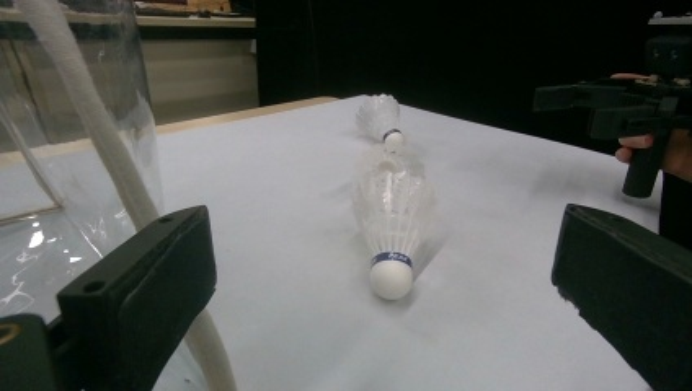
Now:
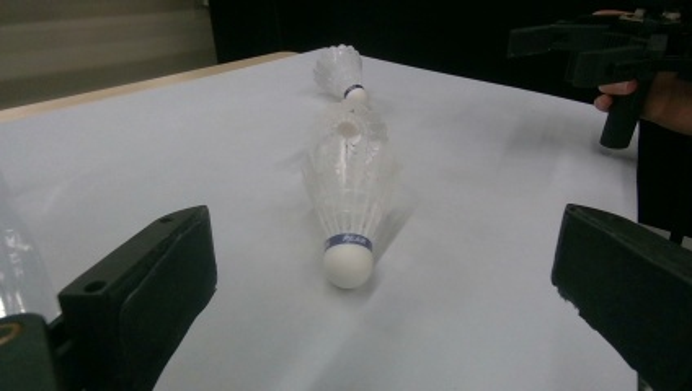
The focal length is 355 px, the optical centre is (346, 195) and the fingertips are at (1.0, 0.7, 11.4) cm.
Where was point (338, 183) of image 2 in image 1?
[385, 209]
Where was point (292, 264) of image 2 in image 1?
[341, 278]
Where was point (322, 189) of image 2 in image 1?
[370, 214]
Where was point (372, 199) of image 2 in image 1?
[414, 225]
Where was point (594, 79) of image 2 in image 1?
[610, 132]
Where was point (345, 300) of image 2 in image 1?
[388, 310]
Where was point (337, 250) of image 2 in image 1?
[382, 265]
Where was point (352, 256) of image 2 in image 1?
[395, 271]
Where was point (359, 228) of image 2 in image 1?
[402, 248]
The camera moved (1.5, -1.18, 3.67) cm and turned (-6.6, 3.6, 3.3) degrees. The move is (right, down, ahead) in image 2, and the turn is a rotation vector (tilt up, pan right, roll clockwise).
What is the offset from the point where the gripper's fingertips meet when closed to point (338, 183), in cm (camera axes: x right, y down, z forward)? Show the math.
Match in image 1: (385, 209)
Lens distortion: small
Without the rotation = (385, 209) rotated by (6.6, -3.6, -3.3) degrees = (362, 166)
Disparity in x = 362 - 338 = 24 px
Pixels from centre = 362 - 346 = 16 px
Depth = (focal length * move right - pixels from centre * move ahead) / disparity = (355 * 1.5 - 16 * 3.67) / 24 = (532.5 - 58.72) / 24 = 473.78 / 24 = 19.7 cm
Right of the camera = (x - centre x) * depth / focal length = (338 - 346) * 19.7 / 355 = -0.4 cm
Down from the camera = (y - centre y) * depth / focal length = (183 - 195) * 19.7 / 355 = -0.7 cm
Offset = (right, down, depth) - fingertips = (-0.4, -0.7, 19.7) - (1.0, 0.7, 11.4) = (-1.4, -1.4, 8.3) cm
Between the fingers? no
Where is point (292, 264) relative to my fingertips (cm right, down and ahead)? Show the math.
Match in image 1: (341, 278)
Lens distortion: small
Without the rotation = (341, 278) rotated by (6.6, -3.6, -3.3) degrees = (322, 237)
Disparity in x = 322 - 292 = 30 px
Pixels from centre = 322 - 346 = -24 px
Depth = (focal length * move right - pixels from centre * move ahead) / disparity = (355 * 1.5 - (-24) * 3.67) / 30 = (532.5 - (-88.08)) / 30 = 620.58 / 30 = 20.7 cm
Right of the camera = (x - centre x) * depth / focal length = (292 - 346) * 20.7 / 355 = -3.1 cm
Down from the camera = (y - centre y) * depth / focal length = (264 - 195) * 20.7 / 355 = 4.0 cm
Offset = (right, down, depth) - fingertips = (-3.1, 4.0, 20.7) - (1.0, 0.7, 11.4) = (-4.1, 3.3, 9.3) cm
Between the fingers? no
